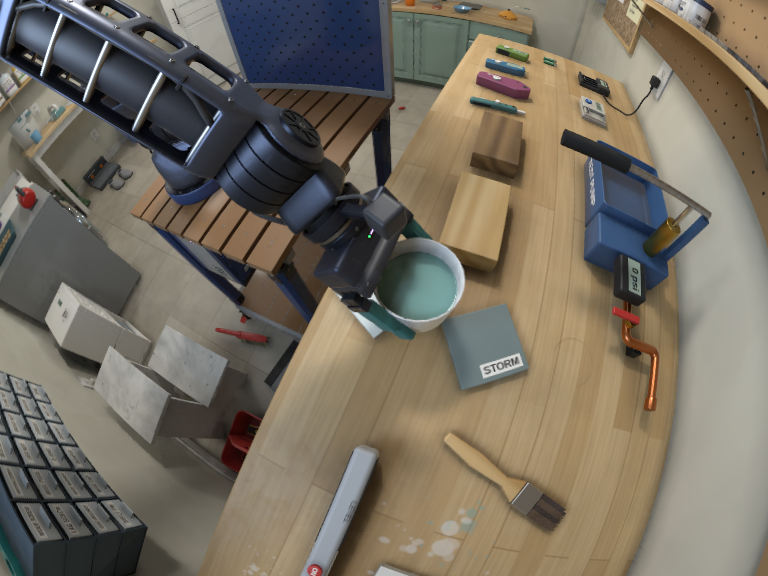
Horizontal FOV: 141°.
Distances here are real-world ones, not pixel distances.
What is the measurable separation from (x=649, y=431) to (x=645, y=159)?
2.249 ft

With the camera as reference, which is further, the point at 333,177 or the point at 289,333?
the point at 289,333

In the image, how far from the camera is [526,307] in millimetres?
426

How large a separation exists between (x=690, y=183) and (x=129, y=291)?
8.252 ft

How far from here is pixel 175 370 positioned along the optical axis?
1.06 meters

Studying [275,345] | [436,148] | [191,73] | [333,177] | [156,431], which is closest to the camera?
[191,73]

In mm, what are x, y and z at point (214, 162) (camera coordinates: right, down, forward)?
(-137, -102, 212)

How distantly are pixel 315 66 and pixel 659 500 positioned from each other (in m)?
1.26

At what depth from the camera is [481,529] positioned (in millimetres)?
299

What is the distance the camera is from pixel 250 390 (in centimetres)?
126.2

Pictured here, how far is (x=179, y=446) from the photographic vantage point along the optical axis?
1031 millimetres

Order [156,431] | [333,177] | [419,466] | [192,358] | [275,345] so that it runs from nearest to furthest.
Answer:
[333,177]
[419,466]
[156,431]
[192,358]
[275,345]

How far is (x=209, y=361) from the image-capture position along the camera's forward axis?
1.07 metres

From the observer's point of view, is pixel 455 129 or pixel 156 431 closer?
pixel 455 129

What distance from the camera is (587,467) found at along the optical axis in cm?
31.8

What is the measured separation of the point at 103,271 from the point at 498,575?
2.08 metres

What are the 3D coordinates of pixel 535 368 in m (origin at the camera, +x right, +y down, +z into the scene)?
(0.210, 0.112, 0.387)

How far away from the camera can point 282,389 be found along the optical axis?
394mm

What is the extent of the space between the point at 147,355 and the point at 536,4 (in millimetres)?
3558

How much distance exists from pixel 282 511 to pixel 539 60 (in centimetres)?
138.9

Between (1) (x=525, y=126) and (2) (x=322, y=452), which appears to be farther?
(1) (x=525, y=126)

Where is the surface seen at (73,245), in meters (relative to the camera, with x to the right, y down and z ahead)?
(-1.614, -0.221, 1.029)

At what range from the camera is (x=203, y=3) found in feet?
5.76
